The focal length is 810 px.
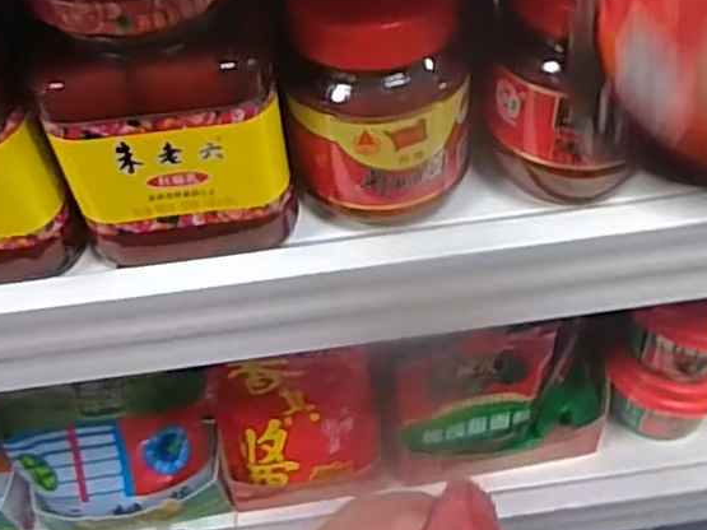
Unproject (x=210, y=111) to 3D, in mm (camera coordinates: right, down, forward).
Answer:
(-56, -60, 317)

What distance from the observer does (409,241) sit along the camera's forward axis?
1.292ft

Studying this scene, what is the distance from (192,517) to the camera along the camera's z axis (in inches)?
23.83

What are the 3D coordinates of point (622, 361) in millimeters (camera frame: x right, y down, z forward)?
(196, 70, 591)

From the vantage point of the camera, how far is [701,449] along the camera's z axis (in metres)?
0.630

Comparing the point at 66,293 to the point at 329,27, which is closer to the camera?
the point at 329,27

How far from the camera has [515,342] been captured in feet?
1.772

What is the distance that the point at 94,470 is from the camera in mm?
570

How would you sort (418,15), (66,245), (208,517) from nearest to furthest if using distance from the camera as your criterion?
(418,15) → (66,245) → (208,517)

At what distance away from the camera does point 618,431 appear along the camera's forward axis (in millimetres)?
634

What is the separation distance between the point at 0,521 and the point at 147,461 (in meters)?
0.124

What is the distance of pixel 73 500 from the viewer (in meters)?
0.577

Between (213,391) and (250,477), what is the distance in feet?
0.279

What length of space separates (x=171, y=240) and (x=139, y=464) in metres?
0.250

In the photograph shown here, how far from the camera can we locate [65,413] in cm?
55.8

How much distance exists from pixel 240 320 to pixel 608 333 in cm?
29.0

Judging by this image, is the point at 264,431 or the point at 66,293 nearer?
the point at 66,293

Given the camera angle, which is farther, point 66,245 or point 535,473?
point 535,473

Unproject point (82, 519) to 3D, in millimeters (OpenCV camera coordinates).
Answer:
(-189, 177, 579)

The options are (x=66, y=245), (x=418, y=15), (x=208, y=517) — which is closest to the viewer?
(x=418, y=15)

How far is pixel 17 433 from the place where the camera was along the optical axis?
554 mm

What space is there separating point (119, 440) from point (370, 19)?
366 mm

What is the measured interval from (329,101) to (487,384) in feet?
0.944
